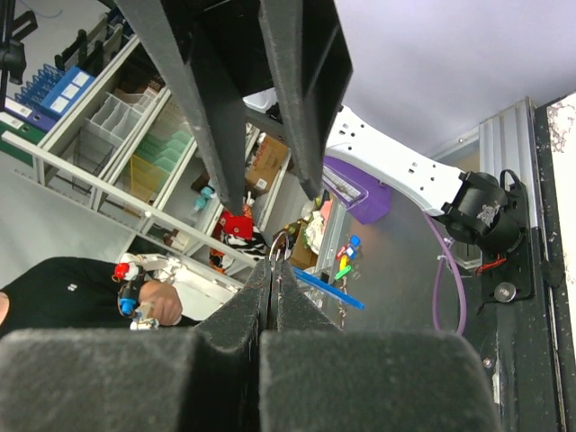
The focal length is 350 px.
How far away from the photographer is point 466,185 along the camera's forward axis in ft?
1.539

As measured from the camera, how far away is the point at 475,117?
71.4 centimetres

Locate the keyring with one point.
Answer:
[279, 241]

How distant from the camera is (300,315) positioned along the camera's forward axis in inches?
3.32

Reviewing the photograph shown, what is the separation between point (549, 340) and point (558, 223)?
0.167 meters

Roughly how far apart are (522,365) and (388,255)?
0.353m

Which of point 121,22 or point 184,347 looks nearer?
point 184,347

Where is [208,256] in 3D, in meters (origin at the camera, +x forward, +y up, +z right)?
(2.394, -0.264, -0.555)

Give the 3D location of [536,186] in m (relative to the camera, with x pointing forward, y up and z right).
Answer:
(0.549, 0.049, 0.387)

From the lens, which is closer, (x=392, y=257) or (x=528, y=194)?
(x=528, y=194)

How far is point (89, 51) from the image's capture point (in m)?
2.244

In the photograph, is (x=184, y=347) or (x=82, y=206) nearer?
(x=184, y=347)

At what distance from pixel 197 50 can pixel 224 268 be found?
229.4cm

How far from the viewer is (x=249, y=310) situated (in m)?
0.087

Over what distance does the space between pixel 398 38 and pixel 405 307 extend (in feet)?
1.590

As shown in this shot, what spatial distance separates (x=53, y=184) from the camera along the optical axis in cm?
206.5

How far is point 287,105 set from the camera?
0.435 feet

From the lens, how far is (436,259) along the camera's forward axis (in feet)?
2.104
